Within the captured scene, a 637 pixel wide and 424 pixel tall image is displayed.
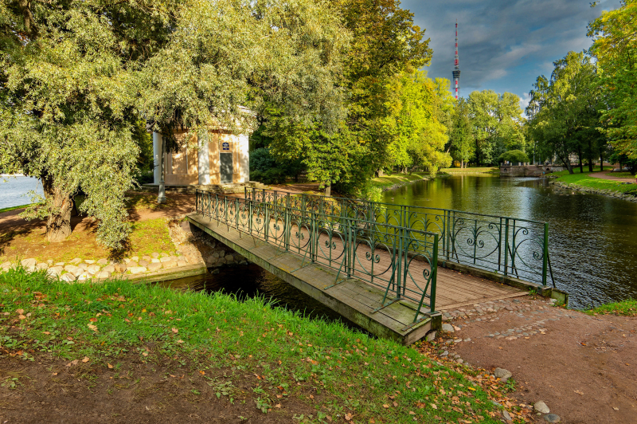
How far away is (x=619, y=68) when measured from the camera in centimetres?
1986

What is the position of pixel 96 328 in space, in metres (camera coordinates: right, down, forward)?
(-2.79, 1.47, 4.26)

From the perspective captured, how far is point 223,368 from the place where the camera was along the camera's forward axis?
3.80 metres

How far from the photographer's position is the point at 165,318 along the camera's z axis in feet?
16.4

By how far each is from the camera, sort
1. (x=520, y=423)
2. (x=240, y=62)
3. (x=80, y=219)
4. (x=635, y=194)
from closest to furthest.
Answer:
(x=520, y=423), (x=240, y=62), (x=80, y=219), (x=635, y=194)

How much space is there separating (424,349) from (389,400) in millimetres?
1322

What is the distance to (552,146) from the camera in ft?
143

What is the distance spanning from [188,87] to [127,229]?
185 inches

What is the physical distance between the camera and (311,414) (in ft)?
10.5

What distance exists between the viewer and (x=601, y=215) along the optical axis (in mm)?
20391

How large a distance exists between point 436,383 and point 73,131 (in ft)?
32.8

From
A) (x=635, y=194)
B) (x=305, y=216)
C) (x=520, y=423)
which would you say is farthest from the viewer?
(x=635, y=194)

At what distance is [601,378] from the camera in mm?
3793

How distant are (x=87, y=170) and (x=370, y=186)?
14.2m

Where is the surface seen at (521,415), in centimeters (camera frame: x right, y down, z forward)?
(204, 205, 340)

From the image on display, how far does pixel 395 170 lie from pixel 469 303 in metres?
52.7

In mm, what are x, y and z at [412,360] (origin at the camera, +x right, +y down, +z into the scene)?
(1186, 1866, 4254)

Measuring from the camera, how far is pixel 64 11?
953 centimetres

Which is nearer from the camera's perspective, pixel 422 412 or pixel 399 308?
pixel 422 412

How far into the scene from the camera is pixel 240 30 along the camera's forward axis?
9305 millimetres

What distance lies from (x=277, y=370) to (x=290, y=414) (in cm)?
72

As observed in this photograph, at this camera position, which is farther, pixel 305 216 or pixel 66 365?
pixel 305 216

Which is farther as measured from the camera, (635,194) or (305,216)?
(635,194)
